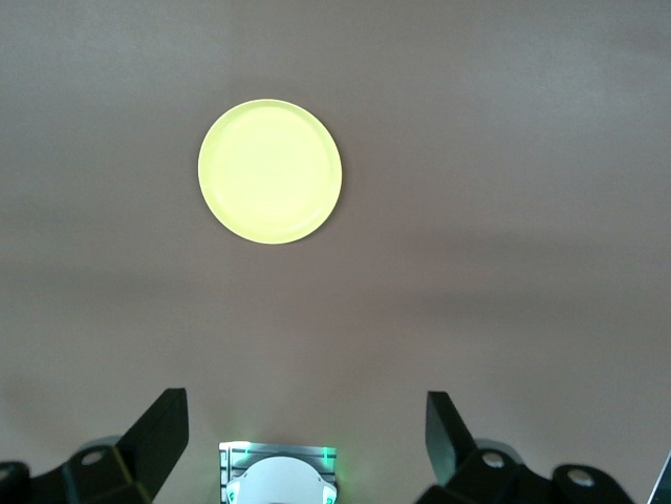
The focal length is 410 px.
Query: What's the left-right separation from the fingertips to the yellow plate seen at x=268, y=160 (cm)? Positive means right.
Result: -7.6
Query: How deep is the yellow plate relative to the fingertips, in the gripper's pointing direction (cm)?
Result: 38.6
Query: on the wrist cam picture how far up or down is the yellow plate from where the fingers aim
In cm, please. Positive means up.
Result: 13.8
